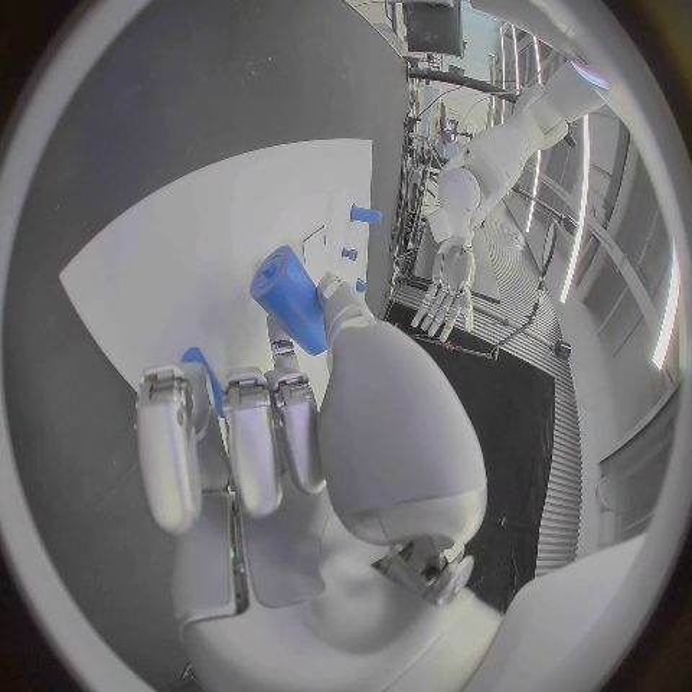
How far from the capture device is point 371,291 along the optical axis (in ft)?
1.678

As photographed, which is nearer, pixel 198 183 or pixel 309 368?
pixel 198 183

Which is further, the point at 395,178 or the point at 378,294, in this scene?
the point at 378,294

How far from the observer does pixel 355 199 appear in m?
0.264

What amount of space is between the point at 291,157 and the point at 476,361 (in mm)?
1207

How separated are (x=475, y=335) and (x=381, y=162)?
35.95 inches

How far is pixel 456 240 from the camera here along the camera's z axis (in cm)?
32.1

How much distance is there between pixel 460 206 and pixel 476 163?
0.341 feet

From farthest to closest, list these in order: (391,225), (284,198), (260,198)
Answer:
1. (391,225)
2. (284,198)
3. (260,198)

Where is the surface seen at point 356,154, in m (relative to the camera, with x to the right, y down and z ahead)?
(0.024, -0.221, 0.231)

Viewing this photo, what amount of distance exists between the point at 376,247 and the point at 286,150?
1.194 feet

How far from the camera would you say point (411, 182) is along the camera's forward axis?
585 mm

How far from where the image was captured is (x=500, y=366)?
94.3 cm

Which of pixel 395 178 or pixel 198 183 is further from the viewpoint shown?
pixel 395 178

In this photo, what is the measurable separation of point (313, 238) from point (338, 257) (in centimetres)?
7.0

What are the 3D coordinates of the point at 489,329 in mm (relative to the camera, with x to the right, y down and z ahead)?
(807, -69, 870)

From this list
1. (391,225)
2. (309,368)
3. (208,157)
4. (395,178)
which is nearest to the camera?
(208,157)

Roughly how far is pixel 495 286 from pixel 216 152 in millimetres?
868

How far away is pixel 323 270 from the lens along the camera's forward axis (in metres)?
0.229

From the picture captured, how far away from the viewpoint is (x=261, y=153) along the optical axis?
0.357 feet

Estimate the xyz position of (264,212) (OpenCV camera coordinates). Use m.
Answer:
(-0.058, -0.082, 0.130)

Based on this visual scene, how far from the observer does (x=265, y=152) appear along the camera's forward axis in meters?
0.112

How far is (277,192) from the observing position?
0.442 feet
